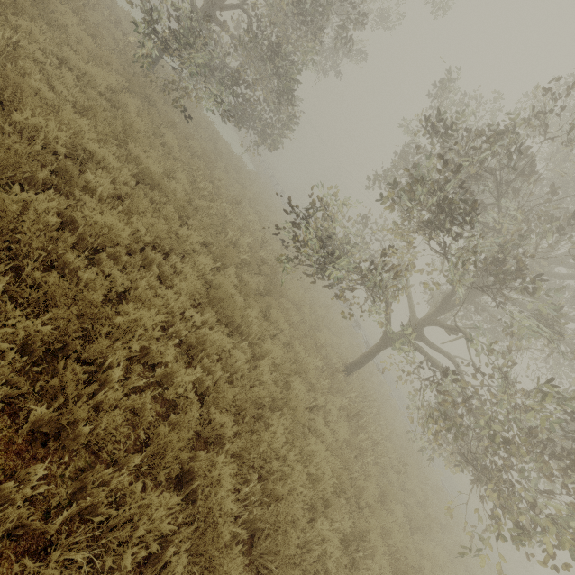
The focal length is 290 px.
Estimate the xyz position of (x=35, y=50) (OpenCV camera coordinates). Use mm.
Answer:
(-4809, -4530, 5504)

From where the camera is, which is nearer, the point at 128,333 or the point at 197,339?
the point at 128,333

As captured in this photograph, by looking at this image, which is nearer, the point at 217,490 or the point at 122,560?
the point at 122,560

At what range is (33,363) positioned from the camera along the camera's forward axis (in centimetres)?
285

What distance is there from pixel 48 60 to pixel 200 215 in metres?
4.33

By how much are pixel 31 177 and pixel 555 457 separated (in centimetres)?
1027

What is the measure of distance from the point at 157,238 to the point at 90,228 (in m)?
1.39

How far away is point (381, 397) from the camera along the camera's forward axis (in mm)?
15655

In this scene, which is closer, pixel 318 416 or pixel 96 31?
pixel 318 416

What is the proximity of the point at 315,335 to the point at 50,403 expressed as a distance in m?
8.53

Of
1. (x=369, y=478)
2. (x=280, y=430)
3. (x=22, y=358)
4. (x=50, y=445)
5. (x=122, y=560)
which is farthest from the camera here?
(x=369, y=478)

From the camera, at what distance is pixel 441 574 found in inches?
308

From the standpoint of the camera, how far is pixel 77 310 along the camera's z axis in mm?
3134

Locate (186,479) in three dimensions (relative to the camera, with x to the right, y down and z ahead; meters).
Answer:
(-1.23, 2.32, 3.49)

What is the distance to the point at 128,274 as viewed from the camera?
4702mm

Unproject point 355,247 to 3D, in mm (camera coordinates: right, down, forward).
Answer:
(2601, -1531, 11040)

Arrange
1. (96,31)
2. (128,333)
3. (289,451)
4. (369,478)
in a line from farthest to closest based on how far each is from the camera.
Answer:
(96,31), (369,478), (289,451), (128,333)

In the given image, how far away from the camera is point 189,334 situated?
15.5ft

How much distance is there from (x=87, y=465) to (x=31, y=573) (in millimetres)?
914

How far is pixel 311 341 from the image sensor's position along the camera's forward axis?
946 centimetres

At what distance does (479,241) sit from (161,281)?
576cm

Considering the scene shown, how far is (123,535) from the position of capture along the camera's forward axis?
2.42m

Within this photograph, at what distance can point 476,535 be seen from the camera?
1656cm
